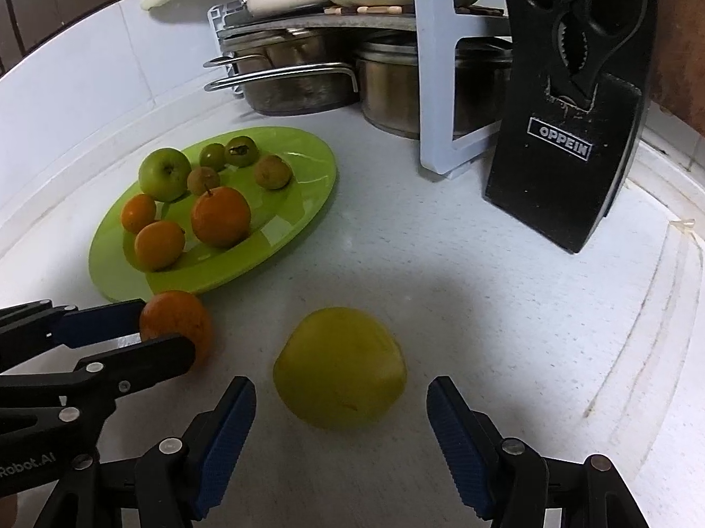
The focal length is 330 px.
**Of the statements the yellow-green fruit at pixel 337,374 is nearer or the green apple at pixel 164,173 is nearer, regarding closeness to the lens, which one holds?**
the yellow-green fruit is nearer

**After rotating this photo by 360 degrees, is the green apple to the left or right of the yellow-green fruit at pixel 337,374?**
left

**Suppose the orange at pixel 220,216 and the yellow-green fruit at pixel 337,374 swapped spots. In the image, which side of the orange at pixel 220,216 would the yellow-green fruit at pixel 337,374 then be on: right or left?**
left

**If the green apple and the yellow-green fruit at pixel 337,374 swapped places, would the green apple end up farther from the camera than it is now?**
no

**Measuring in pixels up from the bottom edge of the photo, is the green apple at a greater height than the yellow-green fruit at pixel 337,374?**
yes

